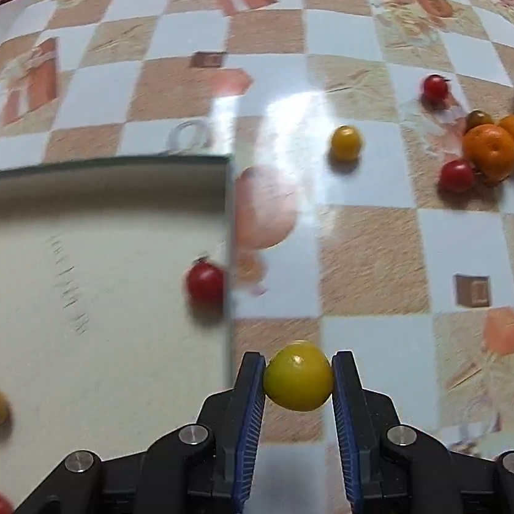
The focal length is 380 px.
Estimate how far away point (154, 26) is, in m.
0.261
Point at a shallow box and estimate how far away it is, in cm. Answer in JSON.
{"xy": [228, 239], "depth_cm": 19.0}
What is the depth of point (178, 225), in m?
0.203
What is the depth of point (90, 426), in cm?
16.3
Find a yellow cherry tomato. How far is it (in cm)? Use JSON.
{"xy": [298, 375], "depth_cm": 11.0}
